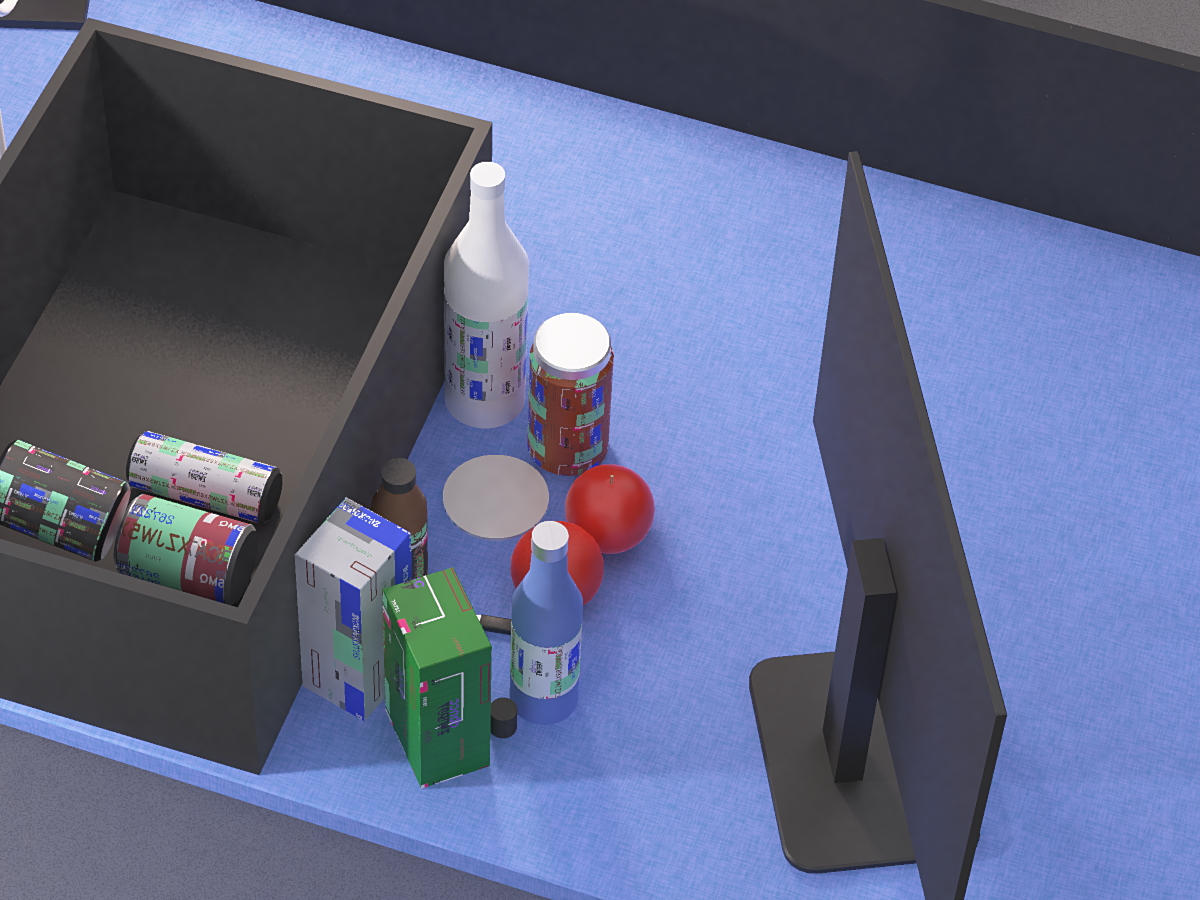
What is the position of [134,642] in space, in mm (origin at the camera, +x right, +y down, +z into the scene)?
(-384, 159, 2695)

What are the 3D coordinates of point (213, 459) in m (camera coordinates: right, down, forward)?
(-0.347, 0.009, 2.935)

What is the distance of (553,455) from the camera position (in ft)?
9.787

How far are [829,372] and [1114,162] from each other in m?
0.514

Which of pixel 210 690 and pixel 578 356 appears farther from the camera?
pixel 578 356

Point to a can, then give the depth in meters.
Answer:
[186, 549], 2.852 meters

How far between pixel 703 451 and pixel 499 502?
20.0 centimetres

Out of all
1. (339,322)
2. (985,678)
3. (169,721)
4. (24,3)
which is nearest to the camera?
(985,678)

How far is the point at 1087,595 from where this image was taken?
2.944m

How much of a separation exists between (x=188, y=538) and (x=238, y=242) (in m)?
0.424

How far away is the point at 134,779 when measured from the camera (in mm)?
3608

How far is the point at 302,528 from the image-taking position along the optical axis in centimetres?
271.1

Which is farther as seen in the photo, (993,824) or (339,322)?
(339,322)

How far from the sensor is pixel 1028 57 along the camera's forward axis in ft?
10.146

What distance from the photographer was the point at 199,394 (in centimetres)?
305.1

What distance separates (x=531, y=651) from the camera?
108.43 inches

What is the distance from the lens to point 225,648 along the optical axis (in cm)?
265.8

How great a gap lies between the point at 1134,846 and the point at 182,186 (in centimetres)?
111.7

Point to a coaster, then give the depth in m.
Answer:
(495, 497), 2.985 m
